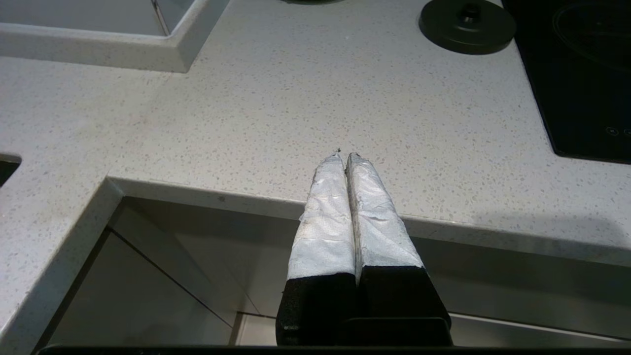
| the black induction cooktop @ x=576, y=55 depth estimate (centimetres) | 45.1 |
